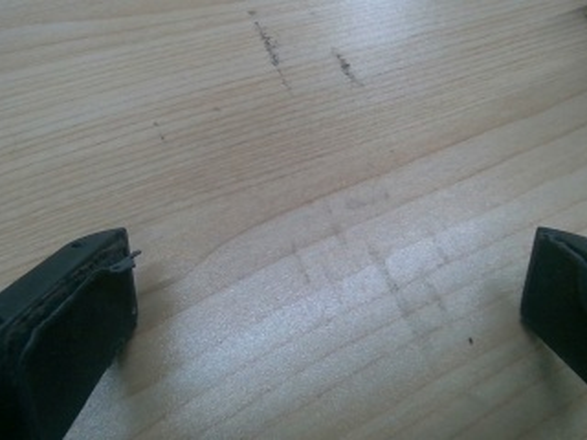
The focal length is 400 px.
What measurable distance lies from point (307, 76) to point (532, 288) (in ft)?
0.294

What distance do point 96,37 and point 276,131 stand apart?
2.96 inches

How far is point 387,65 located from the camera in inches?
5.22

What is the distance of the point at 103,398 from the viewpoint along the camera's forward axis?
0.289ft

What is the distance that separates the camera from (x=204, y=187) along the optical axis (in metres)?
0.111

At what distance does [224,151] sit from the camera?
117 mm

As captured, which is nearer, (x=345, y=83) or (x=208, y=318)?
(x=208, y=318)

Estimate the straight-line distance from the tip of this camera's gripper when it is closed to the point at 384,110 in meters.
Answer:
0.047

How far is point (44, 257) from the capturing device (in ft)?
0.333

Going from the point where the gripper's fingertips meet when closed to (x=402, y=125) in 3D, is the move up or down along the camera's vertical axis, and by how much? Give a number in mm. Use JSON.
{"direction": "up", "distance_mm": 35}

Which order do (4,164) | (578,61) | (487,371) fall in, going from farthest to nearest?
(578,61)
(4,164)
(487,371)

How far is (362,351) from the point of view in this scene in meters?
0.094

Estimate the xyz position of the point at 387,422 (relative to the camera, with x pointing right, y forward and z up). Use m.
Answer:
(0.021, 0.087, -0.045)

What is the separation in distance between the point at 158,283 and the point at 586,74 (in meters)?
0.150

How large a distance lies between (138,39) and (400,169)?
0.100 meters

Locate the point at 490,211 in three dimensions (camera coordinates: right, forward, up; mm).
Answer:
(54, 110, 2)

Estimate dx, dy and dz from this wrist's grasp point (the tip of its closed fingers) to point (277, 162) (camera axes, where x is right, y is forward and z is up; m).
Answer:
(-0.013, 0.003, 0.023)

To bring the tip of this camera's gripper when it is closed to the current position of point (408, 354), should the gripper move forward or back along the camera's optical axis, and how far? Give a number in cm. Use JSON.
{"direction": "back", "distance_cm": 1.9}

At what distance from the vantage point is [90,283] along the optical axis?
6.9 centimetres

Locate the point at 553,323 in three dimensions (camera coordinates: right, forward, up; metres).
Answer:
(0.051, 0.079, -0.020)

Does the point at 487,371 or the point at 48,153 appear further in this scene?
the point at 48,153

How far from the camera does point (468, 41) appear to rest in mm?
138

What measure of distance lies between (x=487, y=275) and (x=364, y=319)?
0.112ft

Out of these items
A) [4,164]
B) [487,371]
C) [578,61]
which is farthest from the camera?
[578,61]

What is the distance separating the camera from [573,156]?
4.66 inches

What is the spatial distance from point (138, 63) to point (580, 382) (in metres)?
0.153

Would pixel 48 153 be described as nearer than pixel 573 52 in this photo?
Yes
